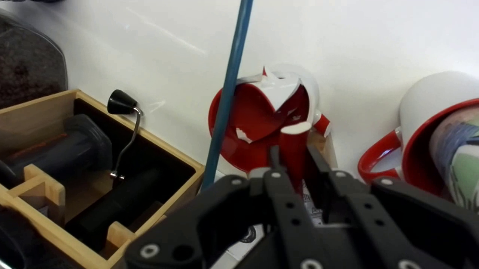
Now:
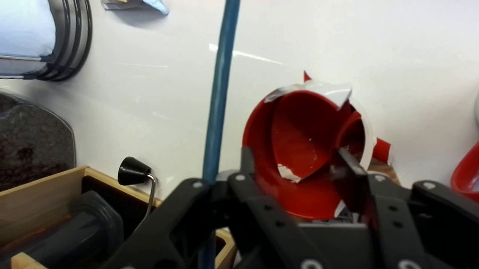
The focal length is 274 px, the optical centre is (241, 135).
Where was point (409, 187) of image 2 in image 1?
[339, 152]
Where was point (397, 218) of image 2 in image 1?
on the gripper
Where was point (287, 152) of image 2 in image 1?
[245, 120]
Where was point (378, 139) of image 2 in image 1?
[322, 115]
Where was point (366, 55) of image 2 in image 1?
[329, 41]
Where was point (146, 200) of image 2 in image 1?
[132, 128]
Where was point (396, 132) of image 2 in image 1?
[339, 110]
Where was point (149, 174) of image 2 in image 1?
[134, 107]
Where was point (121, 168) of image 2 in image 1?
[110, 99]
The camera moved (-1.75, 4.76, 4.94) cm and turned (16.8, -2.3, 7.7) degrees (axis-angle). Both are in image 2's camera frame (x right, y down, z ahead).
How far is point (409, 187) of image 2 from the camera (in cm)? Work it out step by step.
In image 1: (339, 152)
Lens distortion: small
With the camera's turn undone = (339, 152) rotated by (-16.8, 2.3, -7.7) degrees = (365, 222)
Shift in x = 365 - 409 = -44 px
Pixels from centre = 365 - 241 = 124 px
Depth = (focal length * move right - pixels from centre * move ahead) / shift = (274 * (-1.75) - 124 * 4.94) / (-44) = (-479.5 - 612.56) / (-44) = -1092.06 / (-44) = 24.8 cm
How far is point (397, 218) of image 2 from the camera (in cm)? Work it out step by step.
In image 1: it moves with the camera, so can't triangulate
Depth by eye ~ 9.0 cm
